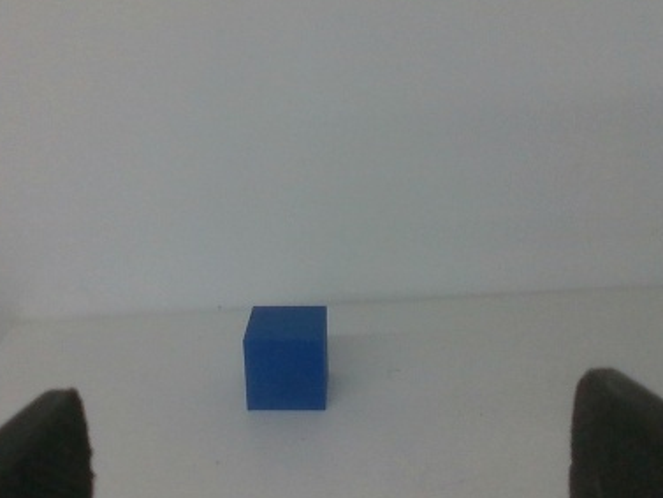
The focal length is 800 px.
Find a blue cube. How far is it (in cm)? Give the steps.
Pixel: (287, 356)
Edges: (285, 307), (285, 410)
Size in the image = 410 − 307 = 103 px
Actual size ≈ 6.8 cm
Distance from the camera = focal length × actual size / size in the image = 800 × 6.8 / 103 = 52.8 cm
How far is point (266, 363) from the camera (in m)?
0.504
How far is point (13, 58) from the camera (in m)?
0.597
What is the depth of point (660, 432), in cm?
9.4
